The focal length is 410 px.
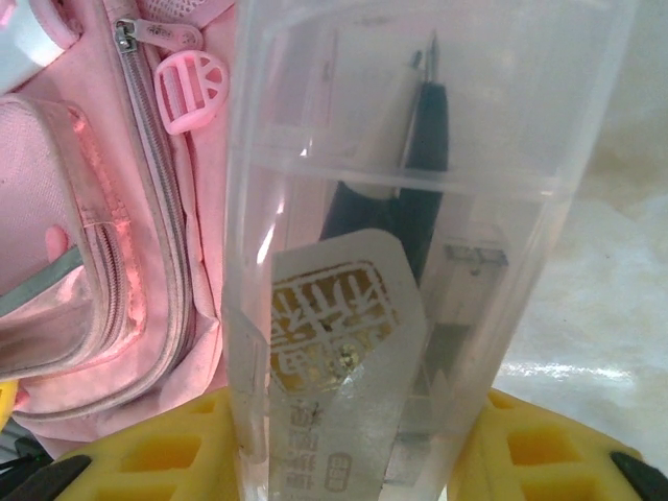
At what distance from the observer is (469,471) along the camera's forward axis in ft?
0.194

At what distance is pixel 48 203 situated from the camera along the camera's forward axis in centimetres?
20.1

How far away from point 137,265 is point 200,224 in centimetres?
4.0

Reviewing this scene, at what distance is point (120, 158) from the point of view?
0.200 meters

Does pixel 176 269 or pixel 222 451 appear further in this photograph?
pixel 176 269

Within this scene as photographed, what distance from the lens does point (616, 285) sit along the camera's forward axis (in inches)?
6.15

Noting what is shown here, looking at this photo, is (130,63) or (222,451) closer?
(222,451)

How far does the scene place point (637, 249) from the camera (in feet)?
0.493

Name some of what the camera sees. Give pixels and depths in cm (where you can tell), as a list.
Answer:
- desk (596, 304): 16.1 cm
- student bag (94, 292): 19.5 cm
- clear plastic case (418, 208)
- dark pen (423, 157)

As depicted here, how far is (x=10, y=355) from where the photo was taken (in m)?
0.223

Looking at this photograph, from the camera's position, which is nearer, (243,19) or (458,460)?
(458,460)

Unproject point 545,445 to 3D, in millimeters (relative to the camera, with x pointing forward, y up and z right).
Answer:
(67, -31, 35)

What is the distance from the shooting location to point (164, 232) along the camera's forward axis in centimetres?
19.9

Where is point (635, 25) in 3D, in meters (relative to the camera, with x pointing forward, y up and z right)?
(0.139, 0.078, 0.103)

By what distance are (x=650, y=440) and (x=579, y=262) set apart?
7.5 centimetres

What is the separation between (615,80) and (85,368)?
29.1 centimetres

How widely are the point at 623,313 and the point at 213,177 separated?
7.27 inches

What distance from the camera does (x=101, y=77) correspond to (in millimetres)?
196
